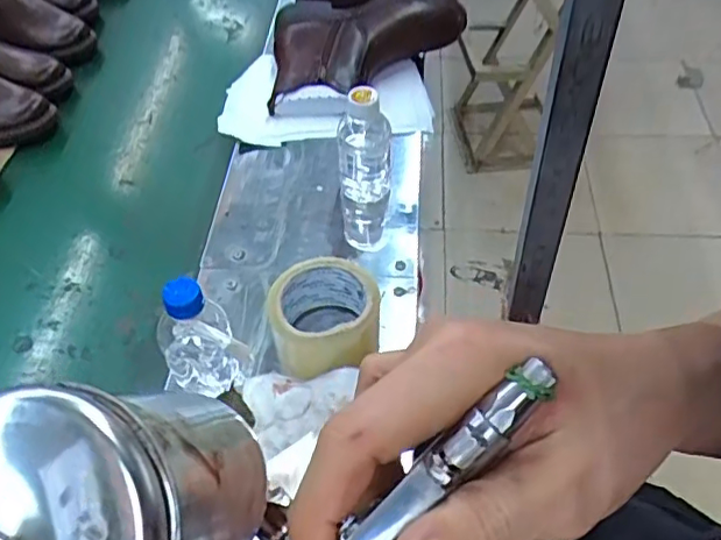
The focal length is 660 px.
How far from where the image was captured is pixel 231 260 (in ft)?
2.39

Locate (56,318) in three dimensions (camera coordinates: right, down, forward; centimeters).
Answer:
(-33.0, 5.2, 71.5)

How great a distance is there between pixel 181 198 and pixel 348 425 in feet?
2.26

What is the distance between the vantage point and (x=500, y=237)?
1.75m

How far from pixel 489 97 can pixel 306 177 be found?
5.970 feet

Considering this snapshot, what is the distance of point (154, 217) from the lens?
32.19 inches

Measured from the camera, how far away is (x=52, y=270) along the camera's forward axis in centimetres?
75.8

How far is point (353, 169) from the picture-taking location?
760 mm

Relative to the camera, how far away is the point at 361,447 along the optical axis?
0.602ft

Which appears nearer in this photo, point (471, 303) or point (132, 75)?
point (132, 75)

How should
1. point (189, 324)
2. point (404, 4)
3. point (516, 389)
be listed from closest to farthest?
point (516, 389) < point (189, 324) < point (404, 4)

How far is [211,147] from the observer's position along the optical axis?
0.89 m

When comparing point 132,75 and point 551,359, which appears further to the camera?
point 132,75

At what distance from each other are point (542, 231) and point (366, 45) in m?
0.52

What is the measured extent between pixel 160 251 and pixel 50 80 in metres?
0.42

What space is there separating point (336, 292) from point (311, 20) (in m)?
0.55

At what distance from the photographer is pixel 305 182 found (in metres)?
0.81

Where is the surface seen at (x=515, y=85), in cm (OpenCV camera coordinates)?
(56.7, -67.5, 240.9)

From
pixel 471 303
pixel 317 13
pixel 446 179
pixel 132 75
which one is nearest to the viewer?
pixel 317 13

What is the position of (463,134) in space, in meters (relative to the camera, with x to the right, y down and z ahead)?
(0.392, -0.520, 2.522)

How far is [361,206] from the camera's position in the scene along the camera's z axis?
0.78 metres

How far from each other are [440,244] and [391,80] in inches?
34.80

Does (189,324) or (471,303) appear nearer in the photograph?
(189,324)
